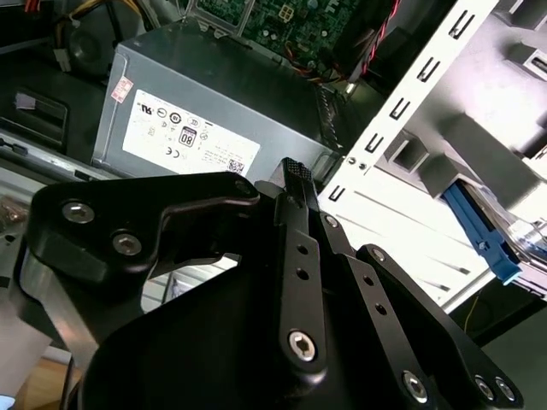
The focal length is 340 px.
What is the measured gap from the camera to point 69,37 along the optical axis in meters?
0.314

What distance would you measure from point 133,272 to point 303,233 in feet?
0.168

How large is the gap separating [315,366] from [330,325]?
2.2 centimetres

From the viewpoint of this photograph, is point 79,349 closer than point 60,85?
Yes

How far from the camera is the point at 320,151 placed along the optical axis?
0.207 m

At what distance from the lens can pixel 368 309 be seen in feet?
0.266

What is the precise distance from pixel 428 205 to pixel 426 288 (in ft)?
0.490

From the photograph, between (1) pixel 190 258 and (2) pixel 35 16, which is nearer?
(1) pixel 190 258

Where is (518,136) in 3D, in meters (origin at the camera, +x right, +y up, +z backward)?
(0.258, 0.070, -0.350)

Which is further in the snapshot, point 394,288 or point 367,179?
point 367,179

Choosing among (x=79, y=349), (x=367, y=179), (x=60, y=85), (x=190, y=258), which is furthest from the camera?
(x=367, y=179)

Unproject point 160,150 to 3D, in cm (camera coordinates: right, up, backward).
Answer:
(-7.0, 3.3, -21.2)

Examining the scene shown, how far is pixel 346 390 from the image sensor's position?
0.067m

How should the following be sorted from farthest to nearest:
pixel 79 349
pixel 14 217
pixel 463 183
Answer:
pixel 14 217, pixel 463 183, pixel 79 349

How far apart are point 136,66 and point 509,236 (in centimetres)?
30.5

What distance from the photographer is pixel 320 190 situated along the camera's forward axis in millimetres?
209

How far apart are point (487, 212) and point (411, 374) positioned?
0.291 m

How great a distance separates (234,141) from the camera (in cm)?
20.6

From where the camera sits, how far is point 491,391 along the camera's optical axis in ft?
0.255

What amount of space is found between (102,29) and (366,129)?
275mm

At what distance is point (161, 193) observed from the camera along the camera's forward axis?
0.302 feet

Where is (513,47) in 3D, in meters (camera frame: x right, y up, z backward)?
(0.220, 0.143, -0.306)

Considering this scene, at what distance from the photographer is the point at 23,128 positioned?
0.207m
